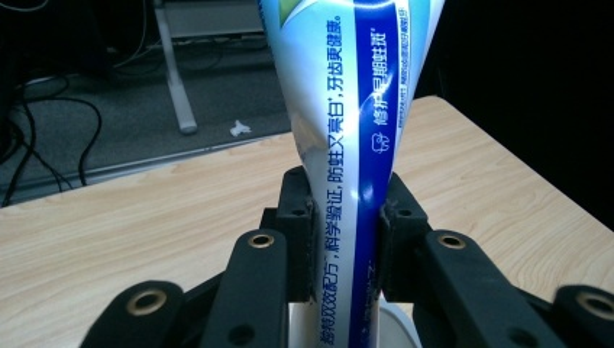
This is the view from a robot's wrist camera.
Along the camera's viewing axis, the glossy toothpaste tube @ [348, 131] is 3.1 in out.
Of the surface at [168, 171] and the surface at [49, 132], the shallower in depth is the surface at [168, 171].
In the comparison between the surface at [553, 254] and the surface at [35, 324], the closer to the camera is the surface at [35, 324].
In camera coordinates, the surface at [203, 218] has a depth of 13.7 in.
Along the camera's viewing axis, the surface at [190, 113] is 54.4 in out.
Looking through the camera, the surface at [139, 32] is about 62.9 in away.
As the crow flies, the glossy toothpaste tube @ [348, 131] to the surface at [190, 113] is 56.2 in.
